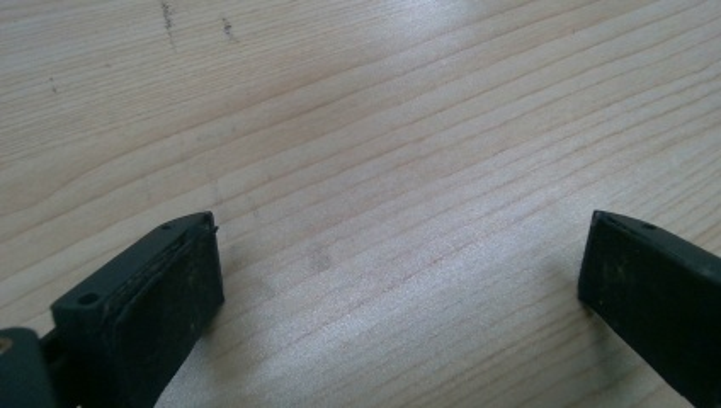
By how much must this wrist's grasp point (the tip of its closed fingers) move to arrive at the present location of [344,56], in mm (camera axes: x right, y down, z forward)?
(-15, -60, 19)

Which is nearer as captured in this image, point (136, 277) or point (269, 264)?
point (136, 277)

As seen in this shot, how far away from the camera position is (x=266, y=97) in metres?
0.124

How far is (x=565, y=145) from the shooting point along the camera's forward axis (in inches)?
4.49

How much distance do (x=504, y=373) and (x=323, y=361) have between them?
42mm

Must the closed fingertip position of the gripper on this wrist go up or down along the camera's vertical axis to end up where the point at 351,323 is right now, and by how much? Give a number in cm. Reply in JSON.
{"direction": "down", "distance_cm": 2.2}

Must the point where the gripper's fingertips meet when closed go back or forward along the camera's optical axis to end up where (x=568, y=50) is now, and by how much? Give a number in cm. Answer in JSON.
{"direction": "forward", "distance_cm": 1.9}

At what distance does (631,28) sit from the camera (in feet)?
0.450

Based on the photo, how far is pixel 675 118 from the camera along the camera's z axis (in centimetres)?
11.8

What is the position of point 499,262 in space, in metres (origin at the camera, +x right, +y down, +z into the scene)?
(0.037, 0.015, 0.098)

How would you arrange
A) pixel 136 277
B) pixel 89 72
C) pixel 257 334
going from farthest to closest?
pixel 89 72
pixel 257 334
pixel 136 277

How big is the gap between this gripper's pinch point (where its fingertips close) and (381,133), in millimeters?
30

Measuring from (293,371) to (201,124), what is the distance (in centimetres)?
8.1

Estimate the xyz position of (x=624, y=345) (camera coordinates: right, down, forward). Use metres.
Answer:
(0.064, 0.034, 0.088)

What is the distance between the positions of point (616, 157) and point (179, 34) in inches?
6.19

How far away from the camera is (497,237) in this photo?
101 millimetres

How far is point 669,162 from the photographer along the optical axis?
0.364 ft

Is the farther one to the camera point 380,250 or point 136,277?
point 380,250

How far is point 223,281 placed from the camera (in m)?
0.097

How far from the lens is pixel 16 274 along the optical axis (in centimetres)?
9.8

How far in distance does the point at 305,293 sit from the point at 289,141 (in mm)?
48

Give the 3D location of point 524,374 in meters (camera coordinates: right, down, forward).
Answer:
(0.038, 0.040, 0.086)

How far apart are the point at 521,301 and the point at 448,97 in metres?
0.068

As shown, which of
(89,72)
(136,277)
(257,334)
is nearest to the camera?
(136,277)

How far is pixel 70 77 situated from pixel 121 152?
4.2 cm

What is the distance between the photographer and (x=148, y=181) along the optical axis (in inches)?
4.35
